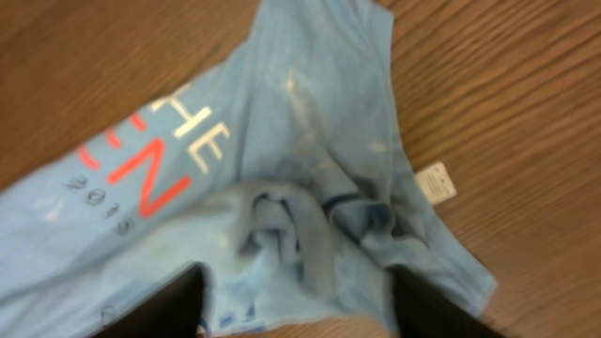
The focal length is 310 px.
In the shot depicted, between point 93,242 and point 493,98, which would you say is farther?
point 93,242

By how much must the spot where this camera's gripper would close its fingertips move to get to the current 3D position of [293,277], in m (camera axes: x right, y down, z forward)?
(-0.003, 0.043, 0.122)

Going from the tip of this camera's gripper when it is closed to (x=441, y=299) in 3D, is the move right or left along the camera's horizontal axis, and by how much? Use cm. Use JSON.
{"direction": "right", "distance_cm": 3.3}

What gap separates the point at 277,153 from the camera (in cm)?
22.2

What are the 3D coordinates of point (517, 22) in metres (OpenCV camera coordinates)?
(0.141, -0.093, 0.193)

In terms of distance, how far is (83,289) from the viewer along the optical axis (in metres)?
0.250

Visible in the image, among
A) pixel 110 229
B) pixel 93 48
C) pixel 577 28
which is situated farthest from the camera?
pixel 110 229

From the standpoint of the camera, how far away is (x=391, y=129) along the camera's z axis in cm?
21.2

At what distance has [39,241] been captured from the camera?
24.6 centimetres

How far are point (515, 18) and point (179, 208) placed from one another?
26.7 centimetres

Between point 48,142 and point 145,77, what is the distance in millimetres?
98

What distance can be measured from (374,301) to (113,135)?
0.755ft

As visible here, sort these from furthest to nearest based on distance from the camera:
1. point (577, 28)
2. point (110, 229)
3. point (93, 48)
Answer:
point (110, 229)
point (93, 48)
point (577, 28)

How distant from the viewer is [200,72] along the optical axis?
218 mm

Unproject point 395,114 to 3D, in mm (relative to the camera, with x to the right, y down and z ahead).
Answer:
(68, -37, 210)

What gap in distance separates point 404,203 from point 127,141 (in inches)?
8.25

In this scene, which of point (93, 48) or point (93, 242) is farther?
point (93, 242)

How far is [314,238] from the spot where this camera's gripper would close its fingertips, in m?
0.120

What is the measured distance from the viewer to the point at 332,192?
221 mm

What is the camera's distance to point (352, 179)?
0.720ft

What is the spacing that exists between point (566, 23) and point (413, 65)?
95 millimetres

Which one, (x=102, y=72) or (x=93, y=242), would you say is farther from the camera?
(x=93, y=242)

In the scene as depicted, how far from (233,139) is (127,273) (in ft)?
0.454

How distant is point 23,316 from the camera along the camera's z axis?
0.267 meters

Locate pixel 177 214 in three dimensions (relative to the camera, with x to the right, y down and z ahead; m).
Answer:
(-0.094, 0.037, 0.237)

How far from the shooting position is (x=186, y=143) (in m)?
0.227

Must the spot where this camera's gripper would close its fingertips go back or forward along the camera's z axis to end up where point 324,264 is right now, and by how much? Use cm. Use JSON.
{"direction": "forward", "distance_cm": 11.5}
